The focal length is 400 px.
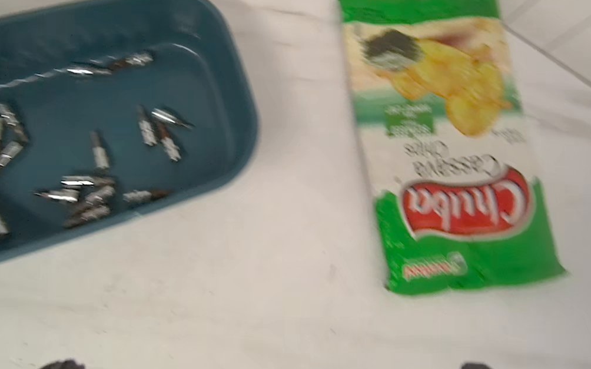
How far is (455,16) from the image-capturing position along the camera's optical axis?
429 mm

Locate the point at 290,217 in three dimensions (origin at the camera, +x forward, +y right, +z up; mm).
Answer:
(362, -6, -27)

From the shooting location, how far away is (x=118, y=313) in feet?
1.030

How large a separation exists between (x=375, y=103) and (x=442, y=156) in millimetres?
80

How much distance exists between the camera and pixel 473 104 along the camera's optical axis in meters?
0.407

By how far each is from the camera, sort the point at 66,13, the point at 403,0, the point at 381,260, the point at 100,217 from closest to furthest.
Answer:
the point at 66,13 → the point at 100,217 → the point at 381,260 → the point at 403,0

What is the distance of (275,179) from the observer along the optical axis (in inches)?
14.39

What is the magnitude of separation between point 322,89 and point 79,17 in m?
0.223

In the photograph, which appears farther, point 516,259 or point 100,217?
point 516,259

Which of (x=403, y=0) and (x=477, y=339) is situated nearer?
(x=477, y=339)

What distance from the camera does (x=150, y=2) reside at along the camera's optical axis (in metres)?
0.304

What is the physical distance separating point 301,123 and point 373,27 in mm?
125

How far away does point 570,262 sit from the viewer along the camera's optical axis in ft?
1.369

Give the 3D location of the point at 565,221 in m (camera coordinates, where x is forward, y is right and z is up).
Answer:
(0.426, 0.274, -0.033)

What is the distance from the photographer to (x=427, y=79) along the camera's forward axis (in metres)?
0.405

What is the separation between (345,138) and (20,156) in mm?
290

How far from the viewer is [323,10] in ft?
1.364

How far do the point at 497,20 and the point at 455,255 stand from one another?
0.810ft

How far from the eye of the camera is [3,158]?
1.029 ft

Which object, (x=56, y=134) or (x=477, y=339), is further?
(x=477, y=339)

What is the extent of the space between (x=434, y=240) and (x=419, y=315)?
2.54 inches

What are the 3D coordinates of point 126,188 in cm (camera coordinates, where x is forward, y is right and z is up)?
(33.1, -14.6, -0.3)

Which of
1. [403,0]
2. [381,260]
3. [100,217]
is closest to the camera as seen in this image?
[100,217]
